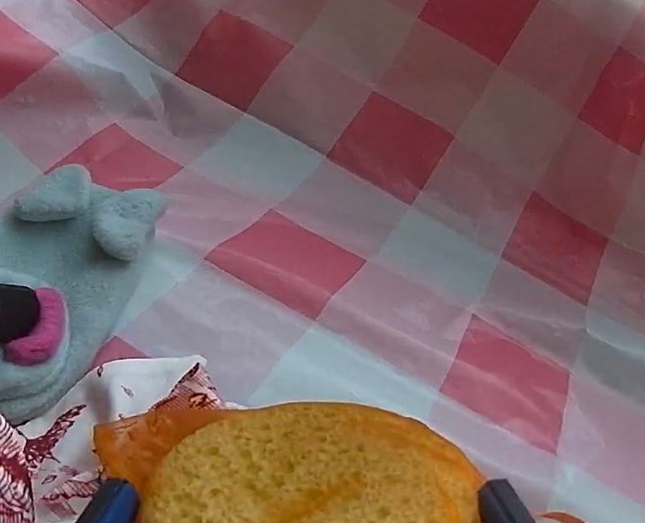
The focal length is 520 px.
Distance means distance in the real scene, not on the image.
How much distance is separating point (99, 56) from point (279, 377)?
0.746 ft

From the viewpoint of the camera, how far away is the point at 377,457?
0.111 metres

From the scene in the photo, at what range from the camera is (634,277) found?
0.867ft

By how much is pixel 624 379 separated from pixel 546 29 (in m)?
0.198

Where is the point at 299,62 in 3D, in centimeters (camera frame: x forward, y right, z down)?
(30.0, -1.3, -12.2)

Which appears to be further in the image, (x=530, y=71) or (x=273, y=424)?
(x=530, y=71)

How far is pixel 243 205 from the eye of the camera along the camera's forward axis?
25.7 centimetres

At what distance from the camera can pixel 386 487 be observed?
10.2cm

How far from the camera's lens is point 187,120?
29.3 cm

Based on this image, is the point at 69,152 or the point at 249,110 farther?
the point at 249,110

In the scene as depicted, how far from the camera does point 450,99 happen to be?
0.954 ft

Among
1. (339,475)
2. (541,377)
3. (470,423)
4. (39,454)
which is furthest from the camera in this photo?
(541,377)

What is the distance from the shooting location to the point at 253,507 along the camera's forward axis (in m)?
0.098

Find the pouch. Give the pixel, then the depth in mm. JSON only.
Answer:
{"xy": [82, 280], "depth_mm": 178}

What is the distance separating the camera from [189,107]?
29.7cm

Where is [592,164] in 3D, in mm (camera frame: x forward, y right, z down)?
(272, 157, -62)

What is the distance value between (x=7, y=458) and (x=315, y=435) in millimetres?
73

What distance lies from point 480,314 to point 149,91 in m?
0.228
